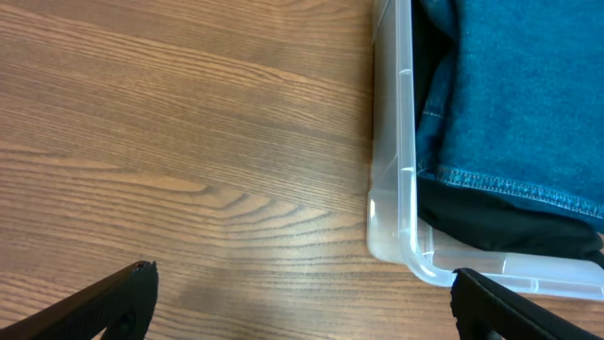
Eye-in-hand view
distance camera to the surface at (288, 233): 32.0 centimetres
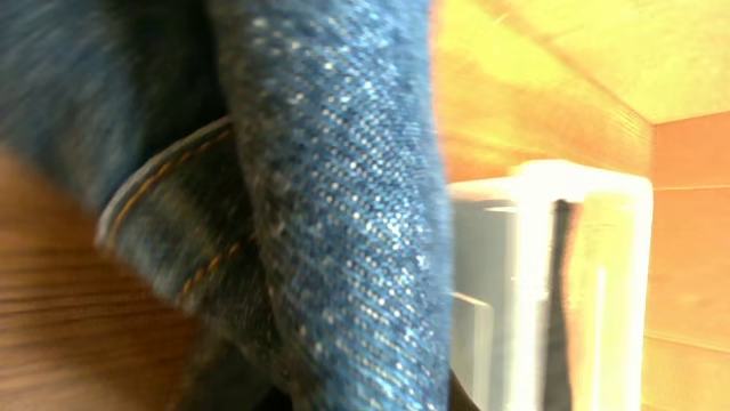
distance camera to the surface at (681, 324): 97.2 centimetres
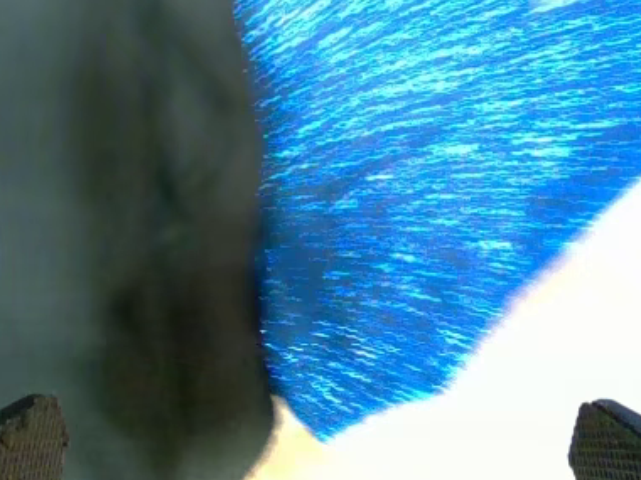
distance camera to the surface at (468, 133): 18.3 centimetres
